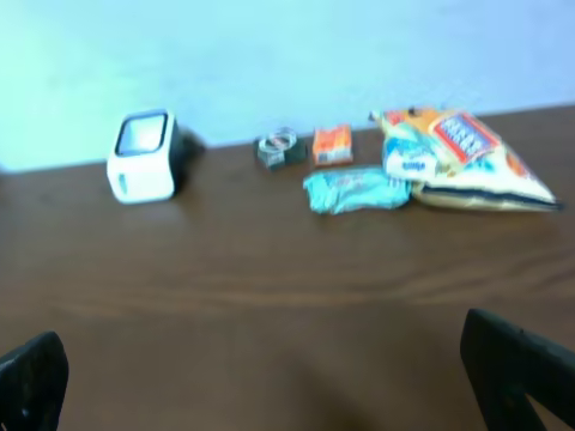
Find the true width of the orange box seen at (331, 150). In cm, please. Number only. 4.9
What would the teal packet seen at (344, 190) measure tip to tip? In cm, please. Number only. 10.7
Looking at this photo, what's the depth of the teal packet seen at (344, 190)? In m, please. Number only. 0.417
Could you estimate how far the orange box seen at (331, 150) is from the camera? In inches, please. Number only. 19.4
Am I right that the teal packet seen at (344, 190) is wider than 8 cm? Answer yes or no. no
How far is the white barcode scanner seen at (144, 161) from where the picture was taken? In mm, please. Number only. 500
